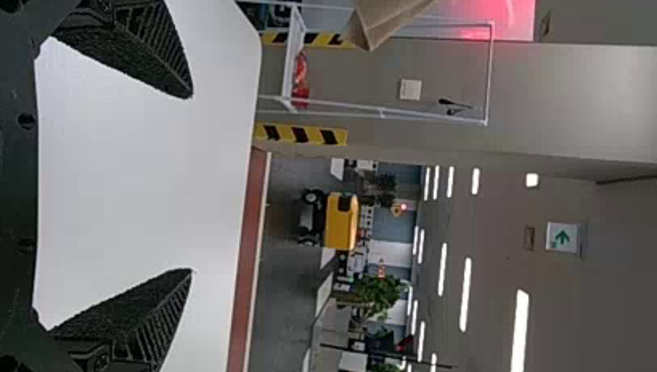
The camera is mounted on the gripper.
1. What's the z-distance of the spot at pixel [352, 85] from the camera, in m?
2.20 m
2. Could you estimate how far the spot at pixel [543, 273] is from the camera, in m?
3.44 m
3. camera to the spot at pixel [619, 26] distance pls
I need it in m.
2.64 m
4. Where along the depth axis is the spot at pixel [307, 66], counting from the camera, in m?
2.26 m
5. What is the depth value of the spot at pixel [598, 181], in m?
2.68 m
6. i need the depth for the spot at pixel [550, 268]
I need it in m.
3.33 m
